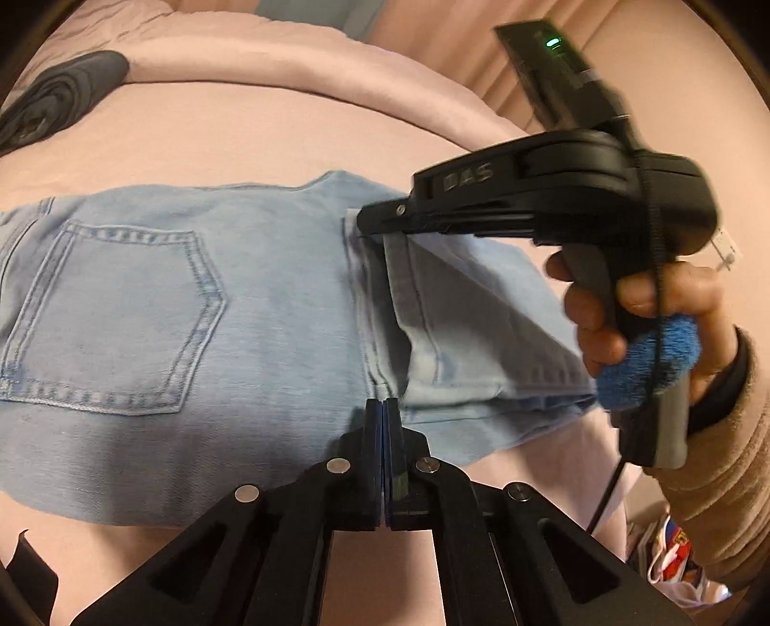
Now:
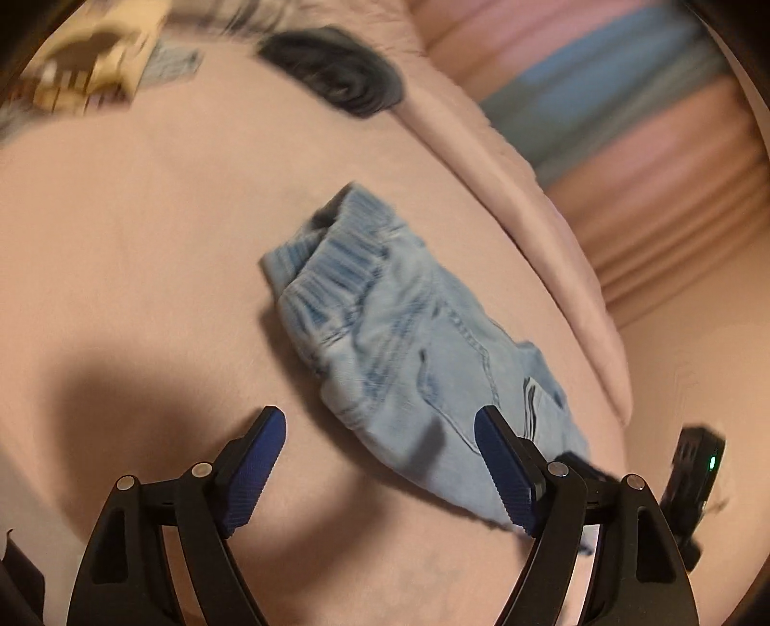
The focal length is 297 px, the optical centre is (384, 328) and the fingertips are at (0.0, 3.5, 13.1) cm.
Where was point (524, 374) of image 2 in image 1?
[326, 214]
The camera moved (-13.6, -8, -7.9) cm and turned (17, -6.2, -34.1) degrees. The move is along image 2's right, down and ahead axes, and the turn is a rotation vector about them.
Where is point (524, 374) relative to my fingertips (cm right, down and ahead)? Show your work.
In image 1: (326, 214)
Lens distortion: too large to triangulate
Estimated depth ≈ 28.6 cm
Right of the camera ≈ 14.8 cm
Down from the camera ≈ 4.9 cm
Offset = (right, down, depth) − fingertips = (14.8, 4.9, 28.6) − (0.0, 3.5, 13.1) = (14.8, 1.4, 15.5) cm
Between the fingers? no
